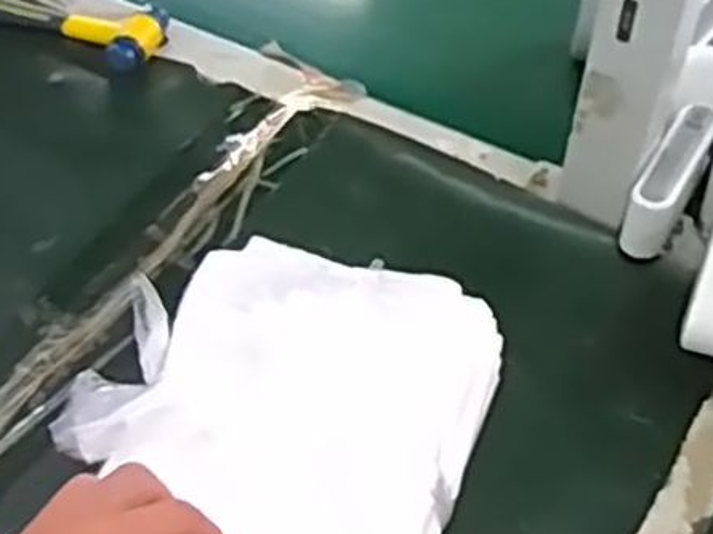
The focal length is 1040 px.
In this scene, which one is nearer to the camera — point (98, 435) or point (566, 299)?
point (98, 435)

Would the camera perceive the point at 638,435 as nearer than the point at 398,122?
Yes

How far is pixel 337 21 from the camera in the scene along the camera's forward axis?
2.860 metres

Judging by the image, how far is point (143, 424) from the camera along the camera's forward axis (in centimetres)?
45.8

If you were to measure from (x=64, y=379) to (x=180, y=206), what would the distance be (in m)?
0.138

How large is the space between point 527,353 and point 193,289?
0.177 m

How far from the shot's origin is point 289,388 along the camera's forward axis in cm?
47.7

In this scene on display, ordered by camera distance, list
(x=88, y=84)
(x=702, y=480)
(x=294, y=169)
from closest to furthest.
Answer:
(x=702, y=480)
(x=294, y=169)
(x=88, y=84)

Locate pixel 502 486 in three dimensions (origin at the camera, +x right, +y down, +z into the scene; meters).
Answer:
(0.070, 0.106, 0.506)

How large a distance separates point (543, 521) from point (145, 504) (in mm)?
205

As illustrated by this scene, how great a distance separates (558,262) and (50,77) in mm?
366

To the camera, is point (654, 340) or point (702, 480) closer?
point (702, 480)

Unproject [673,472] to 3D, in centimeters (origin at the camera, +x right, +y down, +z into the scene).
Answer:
(15.4, 10.0, 51.4)

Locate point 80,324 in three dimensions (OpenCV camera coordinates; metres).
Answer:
(-0.154, 0.032, 0.572)

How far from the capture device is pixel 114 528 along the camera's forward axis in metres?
0.373

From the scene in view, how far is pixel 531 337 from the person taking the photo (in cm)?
55.5

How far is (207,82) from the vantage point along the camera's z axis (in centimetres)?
71.0

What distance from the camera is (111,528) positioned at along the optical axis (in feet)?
1.225

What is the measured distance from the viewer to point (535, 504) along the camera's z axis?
0.502 m

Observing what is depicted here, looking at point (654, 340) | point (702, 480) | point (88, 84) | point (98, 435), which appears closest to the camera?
point (98, 435)

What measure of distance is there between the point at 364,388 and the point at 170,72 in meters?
0.328

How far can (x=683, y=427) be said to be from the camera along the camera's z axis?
0.533m

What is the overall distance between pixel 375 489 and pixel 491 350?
104mm
